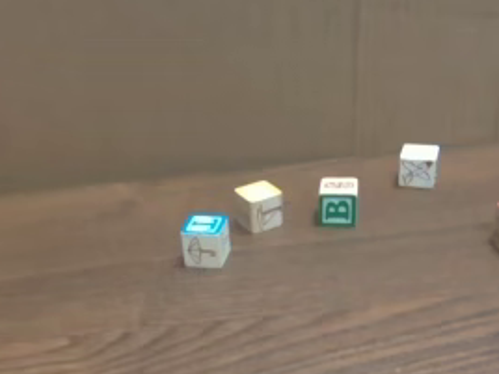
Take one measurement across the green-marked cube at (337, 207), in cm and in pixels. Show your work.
Actual span ≈ 4.0 cm
Opposite edges: (337, 177), (337, 226)
Span in the image = 226 − 177 = 49 px
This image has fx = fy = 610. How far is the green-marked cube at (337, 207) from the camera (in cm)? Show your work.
Distance from the camera = focal length × actual span / span in the image = 610 × 4.0 / 49 = 49.8 cm
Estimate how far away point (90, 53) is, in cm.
58.6
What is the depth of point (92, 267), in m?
0.48
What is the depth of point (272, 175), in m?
0.60
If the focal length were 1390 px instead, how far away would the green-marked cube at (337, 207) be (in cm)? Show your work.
Distance from the camera = focal length × actual span / span in the image = 1390 × 4.0 / 49 = 113.5 cm
